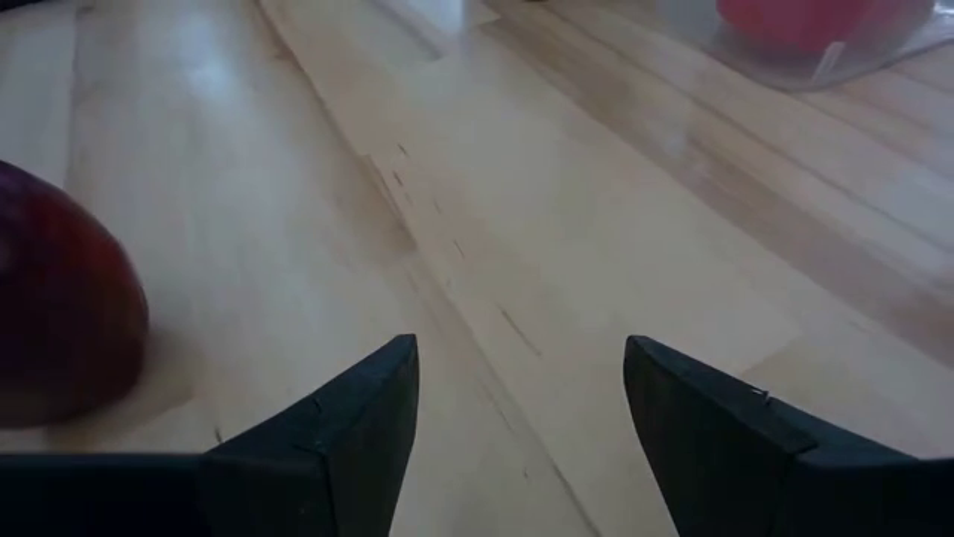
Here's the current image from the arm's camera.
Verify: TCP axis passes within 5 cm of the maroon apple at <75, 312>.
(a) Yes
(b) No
b
